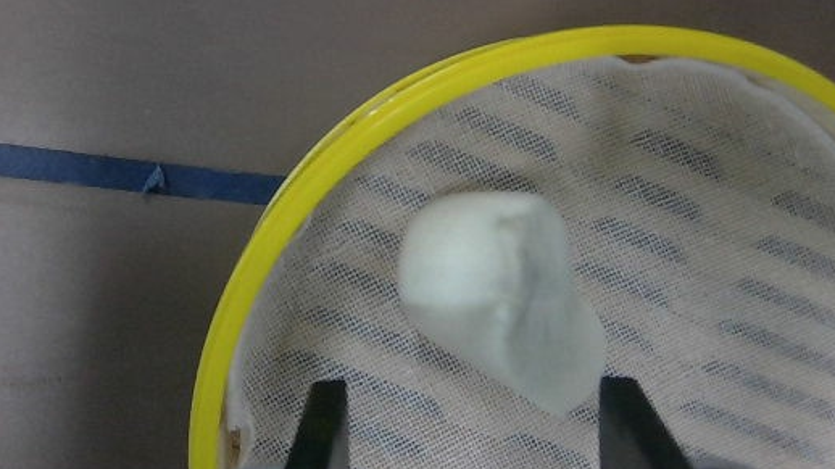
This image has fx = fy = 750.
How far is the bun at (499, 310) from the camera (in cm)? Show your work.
True size ≈ 6.7 cm
Endpoints: (457, 193), (534, 404)
Size in pixels = √((534 − 457)² + (404 − 193)²) = 225 px
Distance = focal length × true size / size in pixels = 750 × 6.7 / 225 = 22.3 cm
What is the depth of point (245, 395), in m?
0.207
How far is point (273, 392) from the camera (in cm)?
21.3
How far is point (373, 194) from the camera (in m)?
0.213
